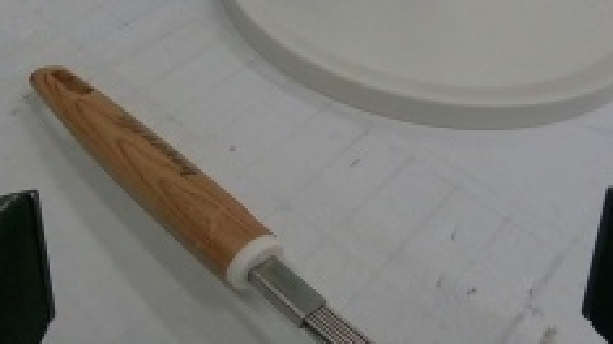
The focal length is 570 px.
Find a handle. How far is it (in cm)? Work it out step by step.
Pixel: (191, 207)
Endpoints: (129, 192), (170, 147)
Size in the image = √((170 − 129)² + (192 − 147)²) = 61 px
True size ≈ 1.9 cm
Depth = focal length × true size ÷ size in the image = 570 × 1.9 ÷ 61 = 17.8 cm
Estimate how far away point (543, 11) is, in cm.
24.4
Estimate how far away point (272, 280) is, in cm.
15.5
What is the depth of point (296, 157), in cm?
20.7
